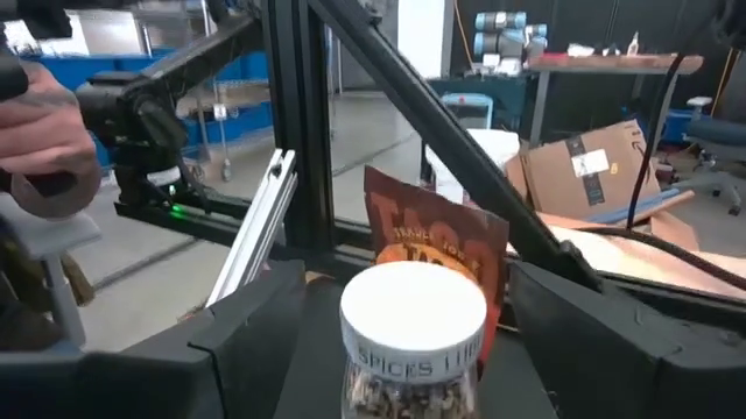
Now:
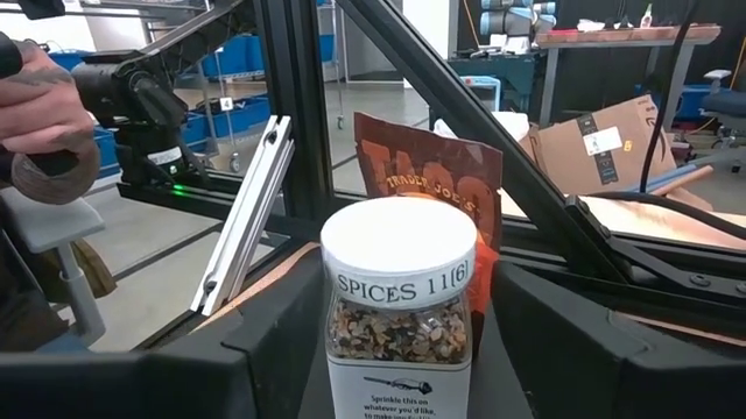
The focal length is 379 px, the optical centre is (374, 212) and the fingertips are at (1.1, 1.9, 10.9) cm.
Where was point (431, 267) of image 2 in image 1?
[446, 347]
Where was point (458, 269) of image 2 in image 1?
[471, 345]
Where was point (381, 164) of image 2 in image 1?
[389, 215]
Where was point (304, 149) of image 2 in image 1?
[306, 177]
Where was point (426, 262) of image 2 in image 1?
[441, 340]
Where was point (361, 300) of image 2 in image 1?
[380, 373]
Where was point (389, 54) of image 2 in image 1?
[389, 91]
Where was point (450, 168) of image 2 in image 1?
[457, 229]
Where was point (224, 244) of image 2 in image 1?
[227, 277]
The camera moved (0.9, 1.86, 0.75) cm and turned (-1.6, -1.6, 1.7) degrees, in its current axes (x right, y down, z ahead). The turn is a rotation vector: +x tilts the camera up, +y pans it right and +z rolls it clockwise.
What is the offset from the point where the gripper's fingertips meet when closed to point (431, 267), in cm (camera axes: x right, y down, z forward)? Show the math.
In image 1: (446, 347)
Lens distortion: small
Without the rotation = (446, 347) rotated by (1.6, 1.6, -1.7) degrees = (460, 334)
Disparity in y = 334 − 267 = 67 px
Pixels from centre = 334 − 212 = 122 px
Depth = (focal length × move down − pixels from centre × move ahead) ÷ disparity = (379 × 1.86 − 122 × 0.75) ÷ 67 = (704.94 − 91.5) ÷ 67 = 613.44 ÷ 67 = 9.2 cm
Right of the camera = (x − centre x) × depth ÷ focal length = (431 − 374) × 9.2 ÷ 379 = 1.4 cm
Down from the camera = (y − centre y) × depth ÷ focal length = (267 − 212) × 9.2 ÷ 379 = 1.3 cm
Offset = (right, down, depth) − fingertips = (1.4, 1.3, 9.2) − (1.1, 1.9, 10.9) = (0.3, -0.6, -1.7) cm
Would the fingertips close on that exact spot? maybe
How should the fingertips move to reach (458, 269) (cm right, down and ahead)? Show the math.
In image 1: (471, 345)
Lens distortion: small
Without the rotation = (471, 345) rotated by (1.6, 1.6, -1.7) degrees = (485, 331)
Disparity in y = 331 − 269 = 62 px
Pixels from centre = 331 − 212 = 119 px
Depth = (focal length × move down − pixels from centre × move ahead) ÷ disparity = (379 × 1.86 − 119 × 0.75) ÷ 62 = (704.94 − 89.25) ÷ 62 = 615.69 ÷ 62 = 9.9 cm
Right of the camera = (x − centre x) × depth ÷ focal length = (458 − 374) × 9.9 ÷ 379 = 2.2 cm
Down from the camera = (y − centre y) × depth ÷ focal length = (269 − 212) × 9.9 ÷ 379 = 1.5 cm
Offset = (right, down, depth) − fingertips = (2.2, 1.5, 9.9) − (1.1, 1.9, 10.9) = (1.1, -0.4, -1.0) cm
Would the fingertips close on that exact spot? yes
